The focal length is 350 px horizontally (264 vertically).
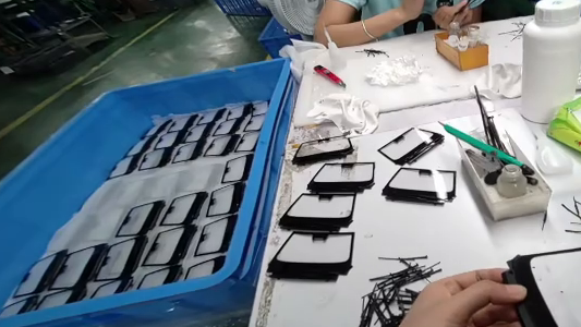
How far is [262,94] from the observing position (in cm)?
98.2

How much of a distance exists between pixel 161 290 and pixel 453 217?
323 millimetres

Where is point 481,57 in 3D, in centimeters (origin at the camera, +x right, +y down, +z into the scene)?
(31.8, -24.8, 52.5)

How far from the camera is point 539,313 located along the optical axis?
0.18 metres

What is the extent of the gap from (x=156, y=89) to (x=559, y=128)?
93.2cm

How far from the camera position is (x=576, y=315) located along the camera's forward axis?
21.6 cm

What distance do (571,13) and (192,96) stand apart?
35.82 inches

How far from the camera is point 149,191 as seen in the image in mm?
810

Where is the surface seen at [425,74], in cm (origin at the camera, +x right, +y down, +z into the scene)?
(23.2, -21.3, 58.1)

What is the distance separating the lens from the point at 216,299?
1.521 ft

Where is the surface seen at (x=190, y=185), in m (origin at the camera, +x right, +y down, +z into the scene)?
(-0.166, 0.053, 0.776)

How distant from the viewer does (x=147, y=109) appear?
106.2 cm

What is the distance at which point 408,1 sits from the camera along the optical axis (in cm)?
65.3

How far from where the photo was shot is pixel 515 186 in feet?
0.91

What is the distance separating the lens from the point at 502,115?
419 mm
